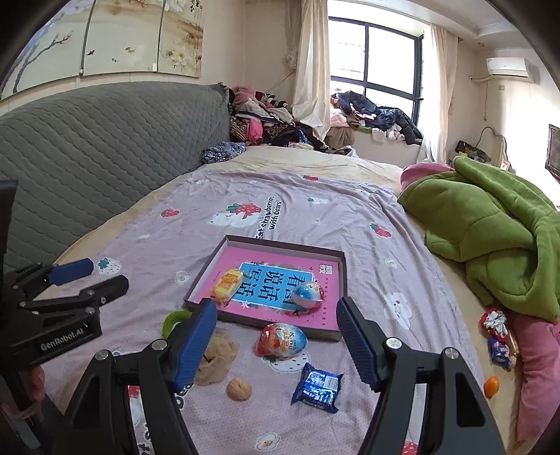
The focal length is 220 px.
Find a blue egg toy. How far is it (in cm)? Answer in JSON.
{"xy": [308, 294], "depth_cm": 36.6}
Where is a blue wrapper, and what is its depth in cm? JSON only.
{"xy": [317, 389], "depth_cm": 24.9}
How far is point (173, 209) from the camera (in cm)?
69.6
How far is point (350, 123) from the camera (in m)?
2.29
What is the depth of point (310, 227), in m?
0.64
